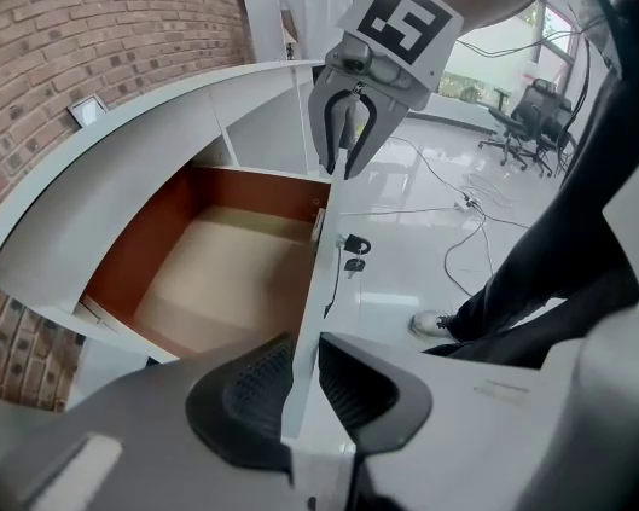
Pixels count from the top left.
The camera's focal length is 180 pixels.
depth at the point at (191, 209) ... 0.294 m
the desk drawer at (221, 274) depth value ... 0.240 m
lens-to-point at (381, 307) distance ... 0.694 m
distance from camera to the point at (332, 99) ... 0.150 m
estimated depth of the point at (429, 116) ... 1.894 m
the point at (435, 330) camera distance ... 0.591 m
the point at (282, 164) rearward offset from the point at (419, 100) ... 0.635 m
